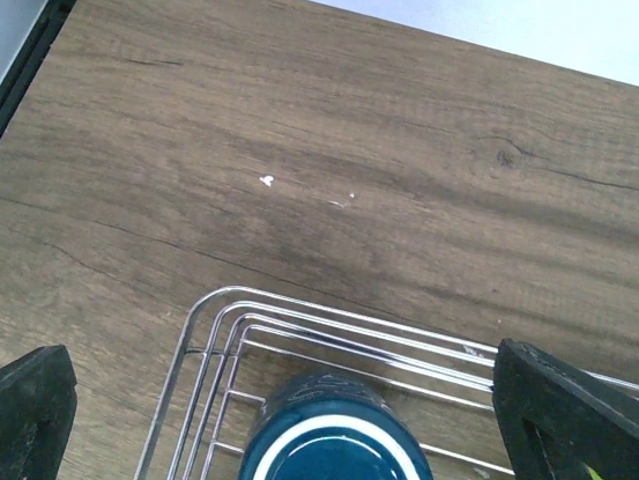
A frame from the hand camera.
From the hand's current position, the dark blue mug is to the right.
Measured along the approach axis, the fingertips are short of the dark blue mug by 6 centimetres.
